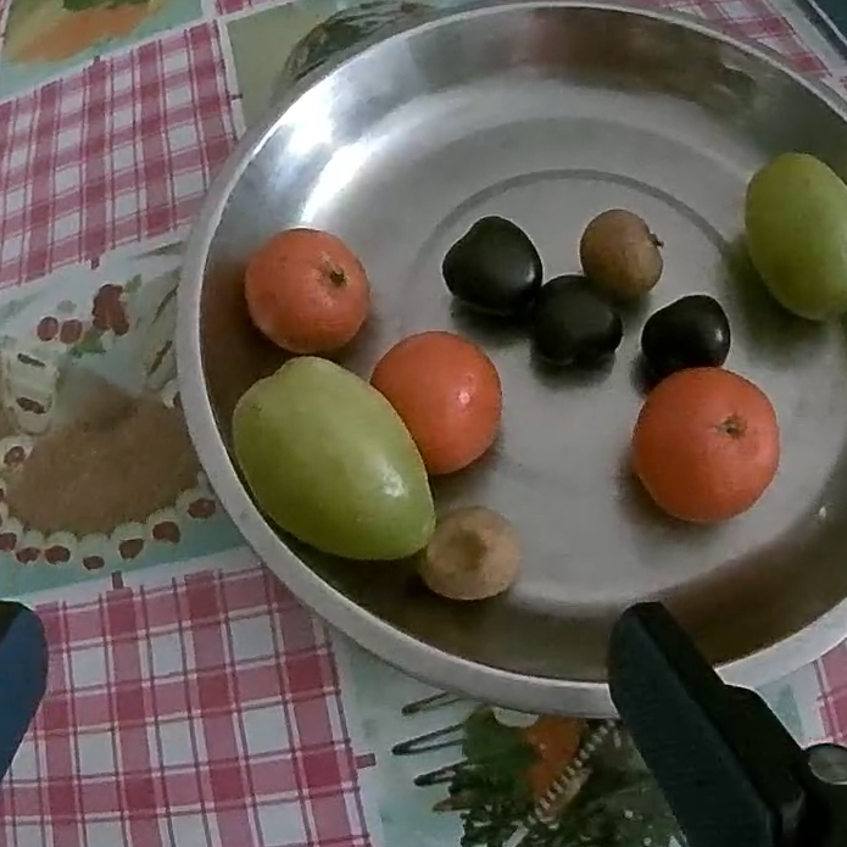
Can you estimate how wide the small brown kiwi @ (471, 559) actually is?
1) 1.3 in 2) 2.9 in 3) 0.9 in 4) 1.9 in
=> 3
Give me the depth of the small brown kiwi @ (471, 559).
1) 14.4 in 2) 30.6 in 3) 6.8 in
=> 3
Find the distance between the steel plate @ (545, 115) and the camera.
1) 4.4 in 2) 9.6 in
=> 2
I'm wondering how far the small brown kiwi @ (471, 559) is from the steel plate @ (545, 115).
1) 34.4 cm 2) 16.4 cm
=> 2
